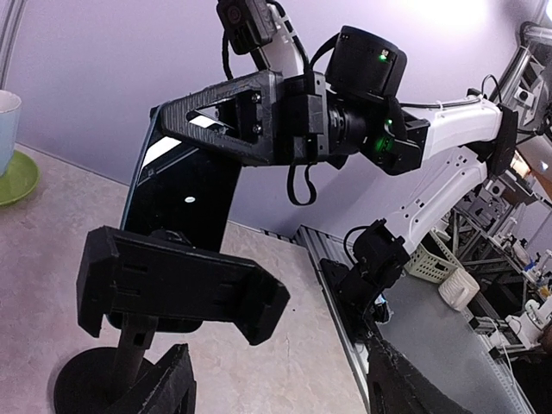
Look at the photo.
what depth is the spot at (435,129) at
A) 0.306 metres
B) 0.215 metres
A) 0.306 metres

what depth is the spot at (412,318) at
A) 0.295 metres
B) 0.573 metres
B) 0.573 metres

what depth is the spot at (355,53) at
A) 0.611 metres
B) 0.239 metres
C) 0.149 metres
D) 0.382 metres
B) 0.239 metres

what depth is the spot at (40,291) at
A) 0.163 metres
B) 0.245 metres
B) 0.245 metres

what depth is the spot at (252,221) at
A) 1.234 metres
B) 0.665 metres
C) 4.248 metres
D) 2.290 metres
B) 0.665 metres

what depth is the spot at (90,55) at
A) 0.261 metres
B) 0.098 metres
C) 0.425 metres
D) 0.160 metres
C) 0.425 metres

